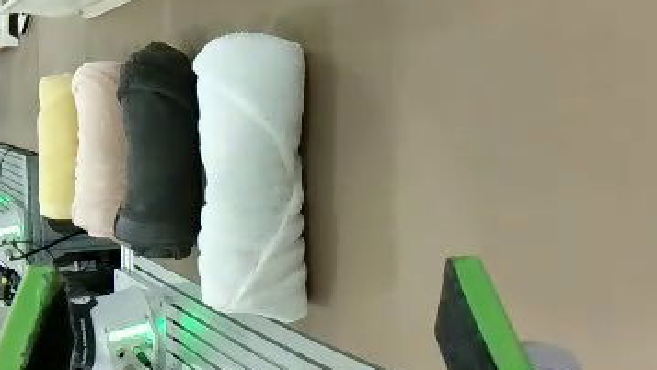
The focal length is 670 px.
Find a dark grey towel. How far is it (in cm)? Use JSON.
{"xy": [159, 218], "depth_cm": 62.5}
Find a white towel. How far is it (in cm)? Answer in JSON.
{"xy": [253, 271], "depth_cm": 46.5}
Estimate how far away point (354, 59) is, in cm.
47.1
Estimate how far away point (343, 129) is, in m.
0.481
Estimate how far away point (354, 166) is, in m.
0.470
